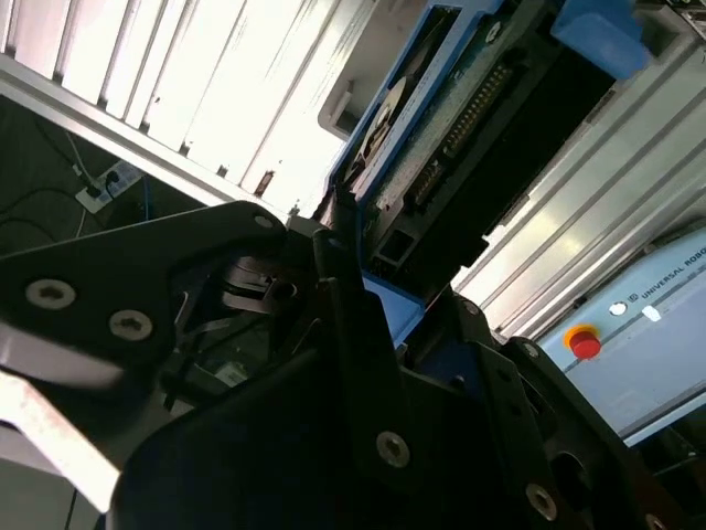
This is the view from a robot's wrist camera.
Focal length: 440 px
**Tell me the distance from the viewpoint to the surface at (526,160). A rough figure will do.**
4 in

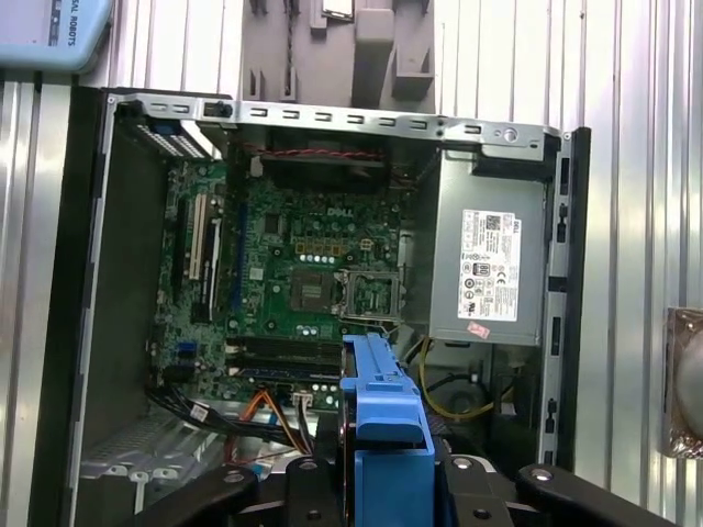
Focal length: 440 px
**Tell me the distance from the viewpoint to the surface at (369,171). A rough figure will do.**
13 in

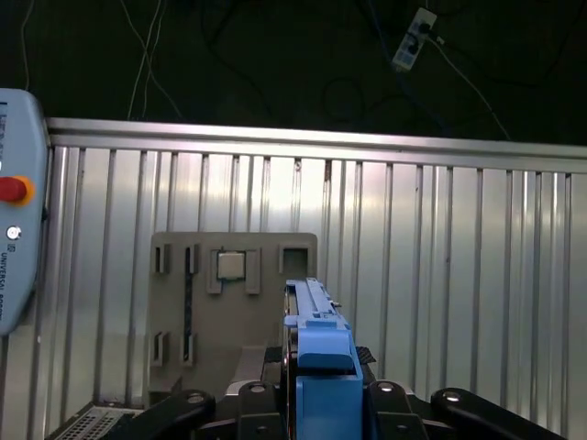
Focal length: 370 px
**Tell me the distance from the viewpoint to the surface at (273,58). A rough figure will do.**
52 in

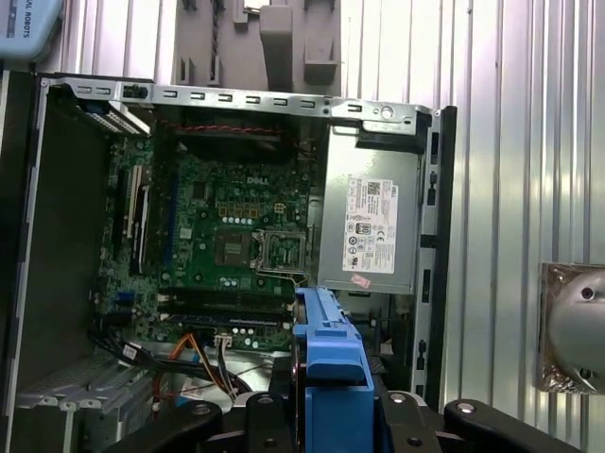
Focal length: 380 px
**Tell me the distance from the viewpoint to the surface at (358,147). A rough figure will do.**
12 in

